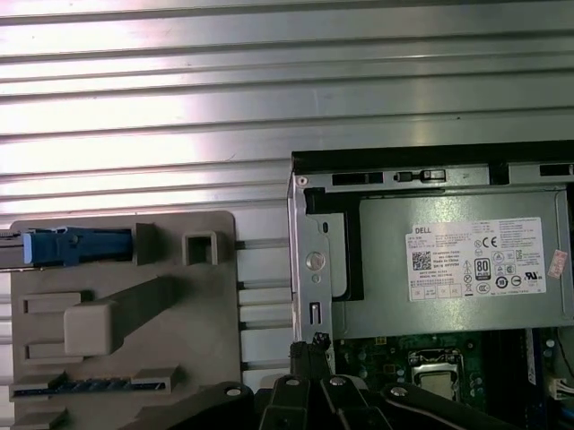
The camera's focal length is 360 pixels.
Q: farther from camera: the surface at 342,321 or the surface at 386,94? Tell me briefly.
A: I think the surface at 386,94.
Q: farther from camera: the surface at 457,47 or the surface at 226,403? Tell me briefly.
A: I think the surface at 457,47.
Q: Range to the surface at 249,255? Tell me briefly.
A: Its depth is about 35.1 centimeters.
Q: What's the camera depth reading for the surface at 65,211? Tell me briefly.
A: Maybe 35.1 centimeters.
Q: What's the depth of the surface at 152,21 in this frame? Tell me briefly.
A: 35.6 centimeters from the camera.
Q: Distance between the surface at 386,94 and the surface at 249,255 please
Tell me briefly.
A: Approximately 21.2 centimeters.
